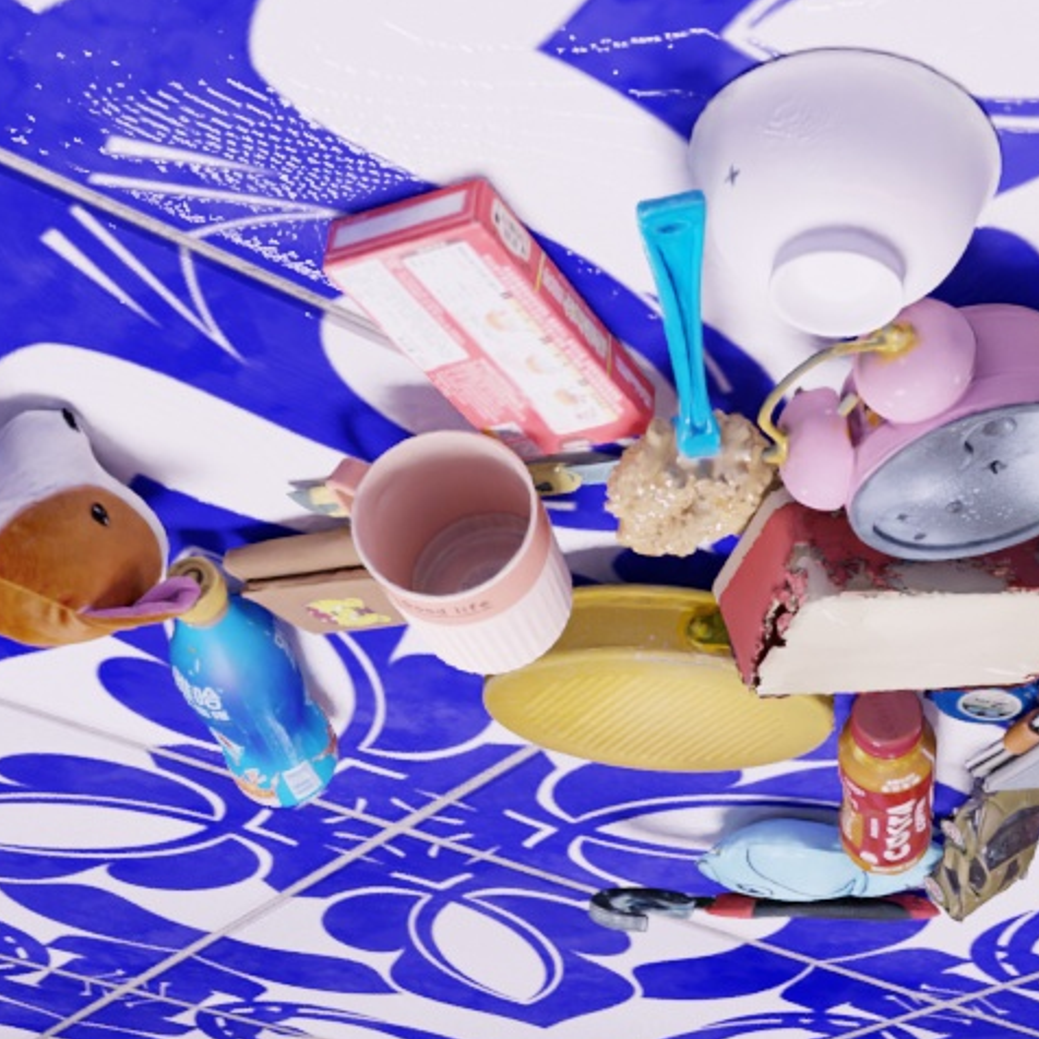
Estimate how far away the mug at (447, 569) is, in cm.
92.8
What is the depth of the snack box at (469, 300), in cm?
84.7
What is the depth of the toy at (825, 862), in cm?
130.0
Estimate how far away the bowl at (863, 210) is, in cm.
74.4
